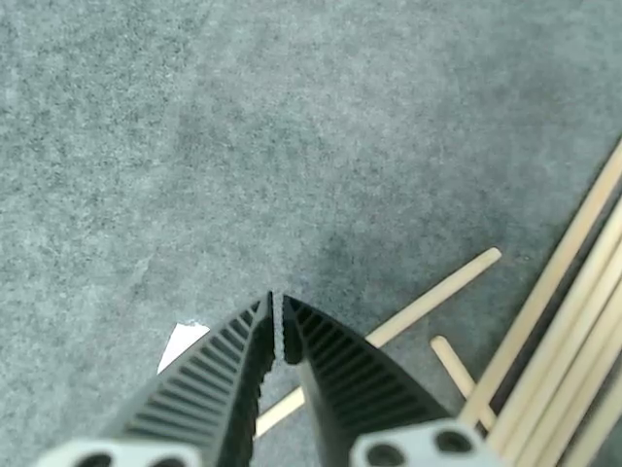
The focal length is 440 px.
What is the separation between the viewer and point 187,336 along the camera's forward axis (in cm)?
15.8

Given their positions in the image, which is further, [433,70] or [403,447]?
[433,70]

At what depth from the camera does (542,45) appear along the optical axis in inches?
6.20

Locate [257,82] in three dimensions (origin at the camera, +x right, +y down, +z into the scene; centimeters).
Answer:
(-1.9, -5.6, 16.1)

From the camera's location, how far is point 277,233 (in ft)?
0.521

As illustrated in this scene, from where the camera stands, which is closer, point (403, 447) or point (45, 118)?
point (403, 447)

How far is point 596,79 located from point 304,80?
104 mm

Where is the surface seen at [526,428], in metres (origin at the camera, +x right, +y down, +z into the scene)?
(0.071, 0.063, 0.144)

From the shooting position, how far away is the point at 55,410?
159 millimetres

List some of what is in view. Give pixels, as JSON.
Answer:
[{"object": "pale scrap", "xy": [183, 342]}]

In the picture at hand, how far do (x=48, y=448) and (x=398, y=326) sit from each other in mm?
133

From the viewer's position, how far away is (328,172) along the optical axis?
15.9cm

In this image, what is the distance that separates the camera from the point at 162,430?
0.260ft

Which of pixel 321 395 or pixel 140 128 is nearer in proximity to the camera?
pixel 321 395

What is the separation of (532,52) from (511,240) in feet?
0.223

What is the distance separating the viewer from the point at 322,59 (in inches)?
6.31

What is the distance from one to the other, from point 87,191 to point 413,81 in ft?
0.412

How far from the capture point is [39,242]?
6.38 inches
